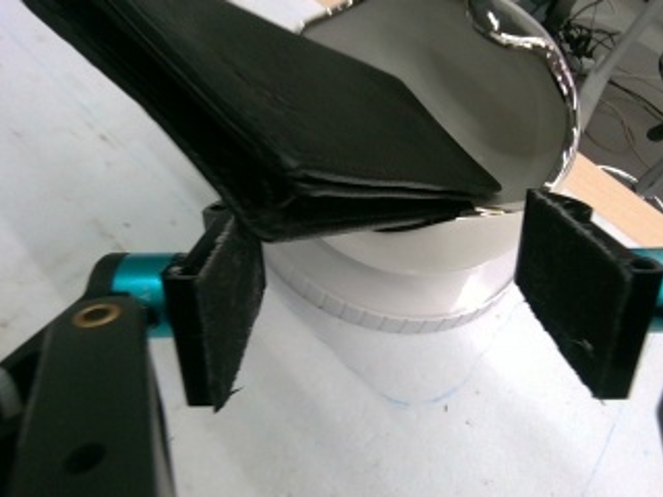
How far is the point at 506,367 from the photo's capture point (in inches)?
8.87

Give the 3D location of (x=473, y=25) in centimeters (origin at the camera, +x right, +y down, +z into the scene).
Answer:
(6.1, -9.6, 19.0)

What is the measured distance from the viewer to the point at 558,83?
17.0 centimetres

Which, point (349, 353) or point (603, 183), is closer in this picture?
point (349, 353)

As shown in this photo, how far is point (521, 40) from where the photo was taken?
0.174 metres

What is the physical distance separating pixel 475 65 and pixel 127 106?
0.198m

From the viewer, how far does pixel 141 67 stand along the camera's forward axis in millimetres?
88

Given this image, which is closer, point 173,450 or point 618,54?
point 173,450

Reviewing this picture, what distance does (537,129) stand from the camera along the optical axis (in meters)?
0.178

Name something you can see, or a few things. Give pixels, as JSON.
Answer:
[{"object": "round shiny bowl", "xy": [477, 114]}, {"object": "pouch", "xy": [280, 114]}]

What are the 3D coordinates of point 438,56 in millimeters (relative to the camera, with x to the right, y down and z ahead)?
(52, -93, 214)

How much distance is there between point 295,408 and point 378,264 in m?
0.073

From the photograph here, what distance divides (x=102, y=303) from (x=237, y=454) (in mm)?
131

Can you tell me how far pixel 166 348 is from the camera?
0.199 m

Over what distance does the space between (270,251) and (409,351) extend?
0.279ft

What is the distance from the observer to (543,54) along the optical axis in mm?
172

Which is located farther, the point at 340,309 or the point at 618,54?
the point at 618,54

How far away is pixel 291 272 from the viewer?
22.3cm
